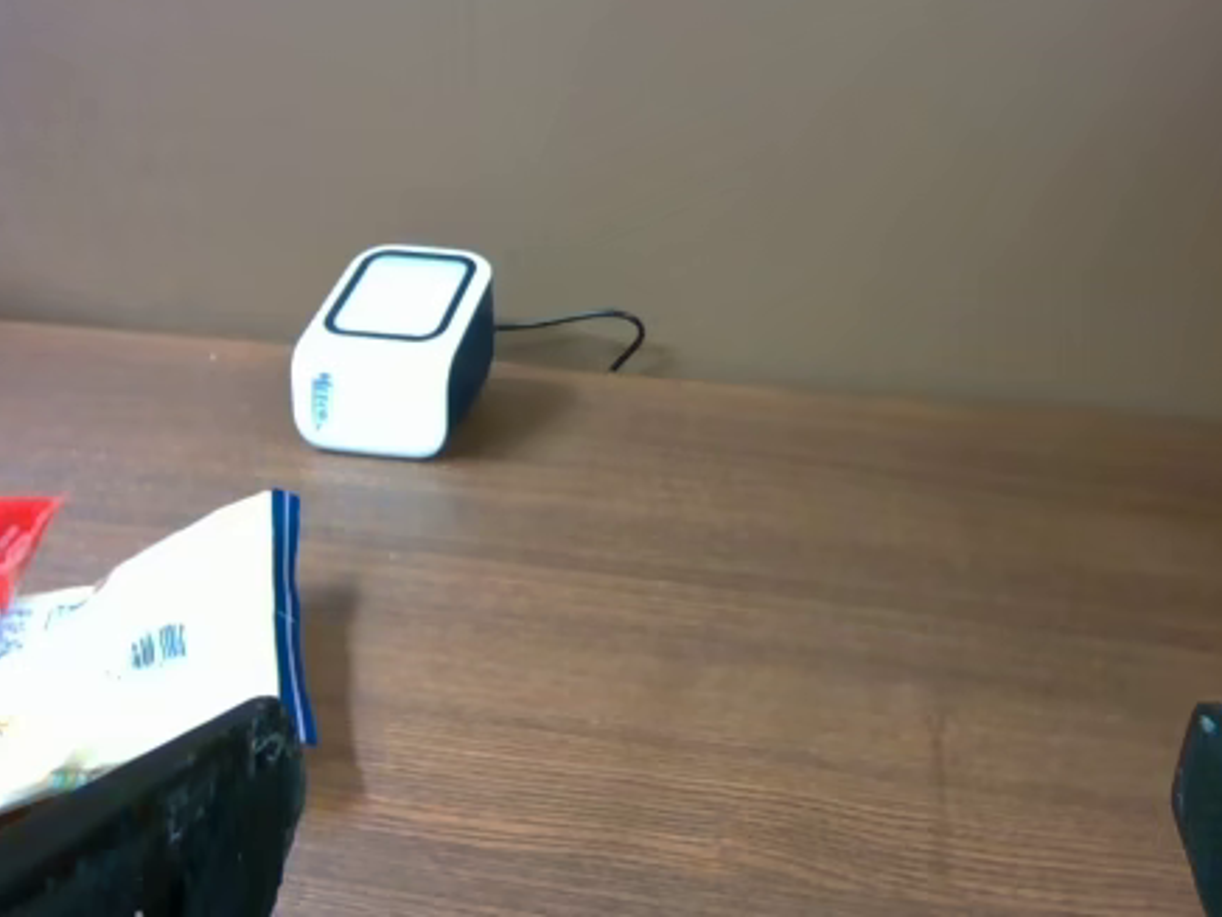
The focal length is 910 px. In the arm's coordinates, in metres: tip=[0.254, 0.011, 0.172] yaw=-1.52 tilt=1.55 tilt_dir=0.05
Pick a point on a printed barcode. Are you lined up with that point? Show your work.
Printed barcode: pixel (161, 646)
Where the gripper would land if lowered straight down: below the picture
Error right in the picture ~ -0.185 m
Error up in the picture ~ 0.165 m
Picture right, in the arm's axes = (cos(yaw), sin(yaw)) = (cos(-1.52), sin(-1.52)) = (0.051, -0.999)
Picture up, in the arm's axes = (-sin(yaw), cos(yaw)) = (0.999, 0.051)
Move = error right * picture right + error up * picture up = -0.185 * (0.051, -0.999) + 0.165 * (0.999, 0.051) = (0.155, 0.193) m
Goal = tip + move = (0.254, 0.011) + (0.155, 0.193) = (0.409, 0.204) m
Distance to move = sqrt(0.155**2 + 0.193**2) = 0.248 m
Lined up (within 0.02 m)? 0.248 >= 0.02, so no
